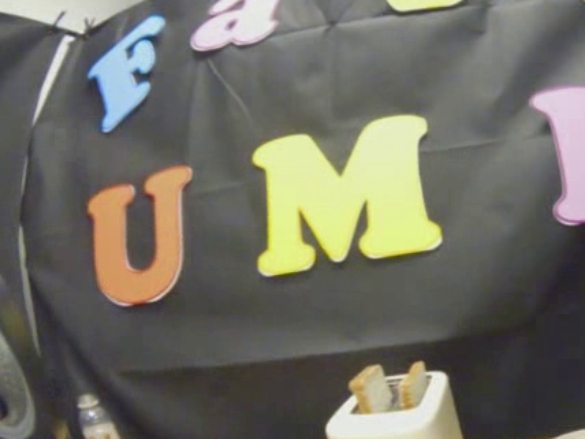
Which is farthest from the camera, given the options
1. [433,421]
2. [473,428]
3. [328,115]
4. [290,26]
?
[290,26]

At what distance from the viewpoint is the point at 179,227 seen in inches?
37.16

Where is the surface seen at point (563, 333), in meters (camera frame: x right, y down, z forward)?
(0.473, 0.228, 0.646)

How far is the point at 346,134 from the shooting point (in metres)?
0.879

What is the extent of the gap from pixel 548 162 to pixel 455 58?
330 mm

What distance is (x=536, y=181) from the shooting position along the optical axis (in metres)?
0.706

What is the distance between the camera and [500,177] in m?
0.740

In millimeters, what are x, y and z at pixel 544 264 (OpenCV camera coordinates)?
(438, 85, 674)

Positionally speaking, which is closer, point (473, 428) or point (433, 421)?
point (433, 421)

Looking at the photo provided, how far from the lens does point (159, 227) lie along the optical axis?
961mm

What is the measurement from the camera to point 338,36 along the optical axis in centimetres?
93.7

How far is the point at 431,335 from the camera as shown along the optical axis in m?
0.728

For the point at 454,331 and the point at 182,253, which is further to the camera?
the point at 182,253

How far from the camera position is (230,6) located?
1060 mm

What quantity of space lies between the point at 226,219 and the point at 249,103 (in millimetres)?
288

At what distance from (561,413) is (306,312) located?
0.528 metres

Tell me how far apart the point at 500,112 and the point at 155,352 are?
90.2 cm

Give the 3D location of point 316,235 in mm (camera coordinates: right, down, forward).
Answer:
(47, 36, 849)

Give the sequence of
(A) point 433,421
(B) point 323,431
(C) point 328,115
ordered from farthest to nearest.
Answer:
1. (C) point 328,115
2. (B) point 323,431
3. (A) point 433,421

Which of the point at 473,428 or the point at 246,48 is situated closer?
the point at 473,428

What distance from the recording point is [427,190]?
797 mm

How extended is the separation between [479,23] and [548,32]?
0.153 metres

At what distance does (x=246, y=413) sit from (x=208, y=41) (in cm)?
96.2
